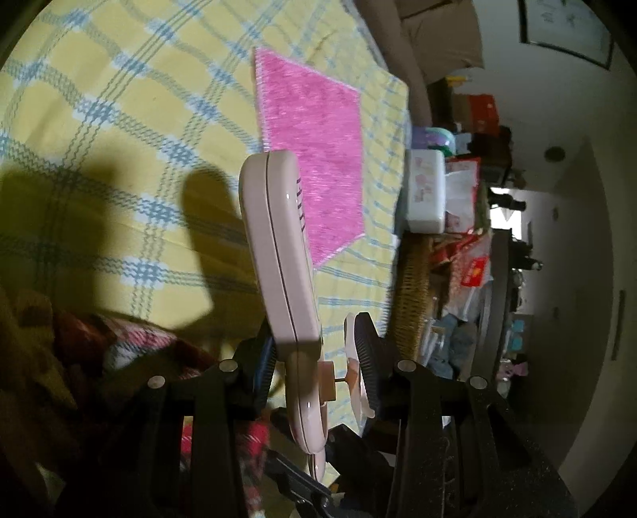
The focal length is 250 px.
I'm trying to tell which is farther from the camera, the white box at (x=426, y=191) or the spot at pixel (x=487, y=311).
spot at pixel (x=487, y=311)
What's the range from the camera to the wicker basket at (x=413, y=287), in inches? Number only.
16.3
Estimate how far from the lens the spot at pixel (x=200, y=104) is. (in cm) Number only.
9.3
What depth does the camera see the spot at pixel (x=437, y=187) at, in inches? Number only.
16.5
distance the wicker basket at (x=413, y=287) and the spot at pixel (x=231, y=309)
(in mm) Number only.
361
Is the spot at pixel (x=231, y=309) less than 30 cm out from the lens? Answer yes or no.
Yes
